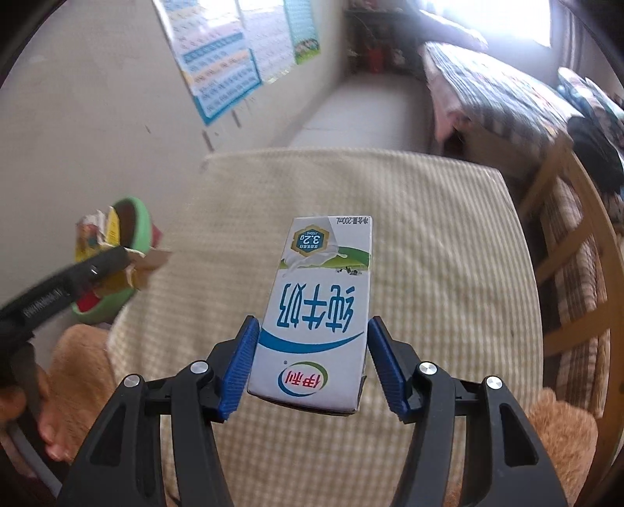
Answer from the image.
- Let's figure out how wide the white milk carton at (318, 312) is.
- About 5.0 cm.
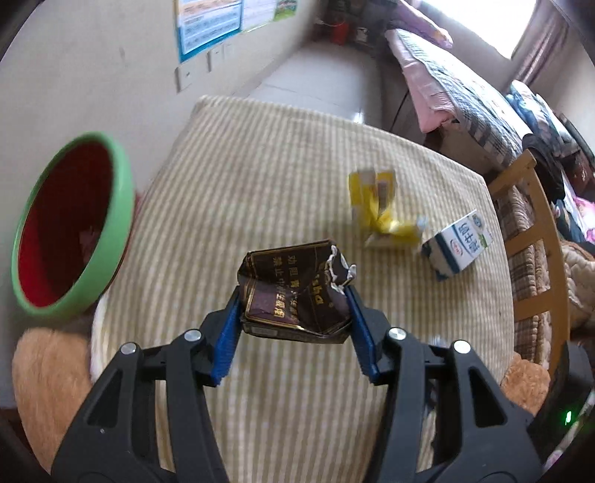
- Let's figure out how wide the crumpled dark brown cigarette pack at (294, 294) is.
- About 4.9 cm.
